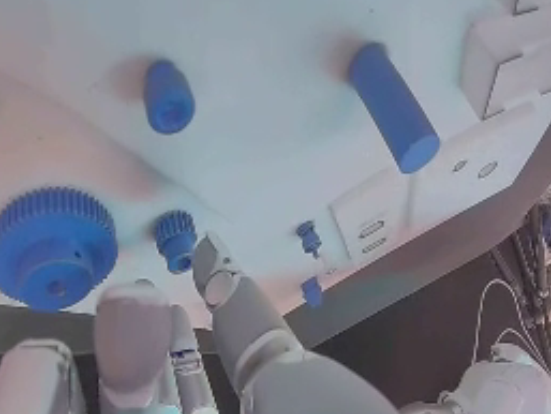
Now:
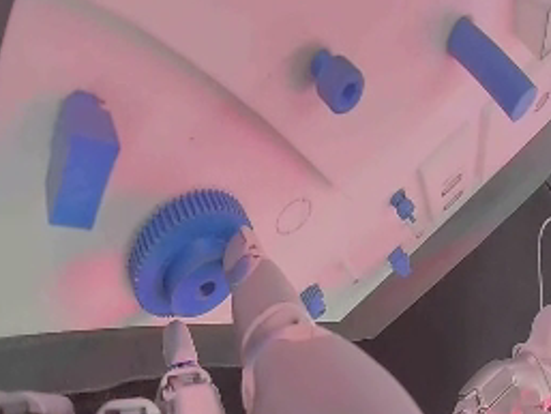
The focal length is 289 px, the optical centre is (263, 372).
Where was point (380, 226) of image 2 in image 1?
[286, 254]
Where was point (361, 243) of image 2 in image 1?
[262, 267]
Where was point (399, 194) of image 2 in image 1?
[307, 226]
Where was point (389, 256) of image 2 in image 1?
[301, 286]
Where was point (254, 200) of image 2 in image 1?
[121, 207]
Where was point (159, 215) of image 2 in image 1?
[12, 209]
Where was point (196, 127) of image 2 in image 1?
[43, 128]
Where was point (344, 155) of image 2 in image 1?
[215, 175]
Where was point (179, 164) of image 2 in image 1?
[29, 162]
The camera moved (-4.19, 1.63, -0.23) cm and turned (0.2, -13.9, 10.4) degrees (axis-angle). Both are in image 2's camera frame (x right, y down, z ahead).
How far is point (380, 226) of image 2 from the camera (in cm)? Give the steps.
Same point in image 1: (286, 254)
Lens distortion: too large to triangulate
Estimated depth ≈ 22.5 cm
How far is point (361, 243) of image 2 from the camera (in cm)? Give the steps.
Same point in image 1: (262, 267)
Lens distortion: too large to triangulate
Estimated depth ≈ 23.4 cm
